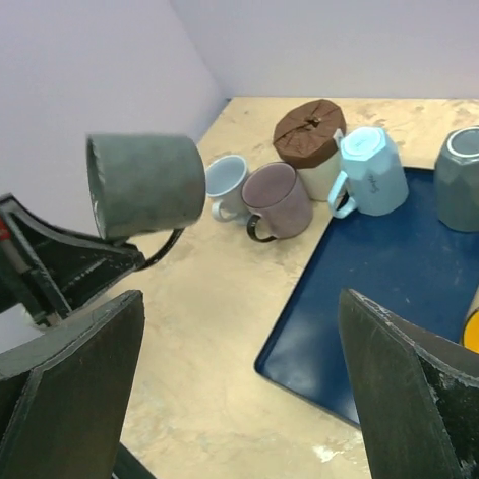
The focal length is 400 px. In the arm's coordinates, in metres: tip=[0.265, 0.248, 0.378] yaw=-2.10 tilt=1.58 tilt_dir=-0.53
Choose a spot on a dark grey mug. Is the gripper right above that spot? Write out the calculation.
Dark grey mug: pixel (475, 193)
Going straight down, the gripper lands at: (404, 476)
Error right in the image ≈ 0.157 m
Error up in the image ≈ 0.255 m
Image right, in the arm's axes = (cos(yaw), sin(yaw)) = (cos(-2.10), sin(-2.10)) = (-0.505, -0.863)
Image up, in the arm's axes = (-sin(yaw), cos(yaw)) = (0.863, -0.505)
Move = error right × image right + error up × image up = 0.157 × (-0.505, -0.863) + 0.255 × (0.863, -0.505) = (0.141, -0.264) m
Target = tip + move = (0.265, 0.248) + (0.141, -0.264) = (0.406, -0.016) m
Length of the move = √(0.141² + (-0.264)²) = 0.299 m
Lined up (within 0.02 m)? 0.299 ≥ 0.02, so no
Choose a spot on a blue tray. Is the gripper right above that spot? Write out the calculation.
Blue tray: pixel (401, 258)
Going straight down, the gripper lands at: (404, 476)
Error right in the image ≈ 0.060 m
Error up in the image ≈ 0.247 m
Image right, in the arm's axes = (cos(yaw), sin(yaw)) = (cos(-2.10), sin(-2.10)) = (-0.505, -0.863)
Image up, in the arm's axes = (-sin(yaw), cos(yaw)) = (0.863, -0.505)
Move = error right × image right + error up × image up = 0.060 × (-0.505, -0.863) + 0.247 × (0.863, -0.505) = (0.183, -0.177) m
Target = tip + move = (0.265, 0.248) + (0.183, -0.177) = (0.448, 0.071) m
Length of the move = √(0.183² + (-0.177)²) = 0.255 m
Lined up (within 0.02 m)? 0.255 ≥ 0.02, so no
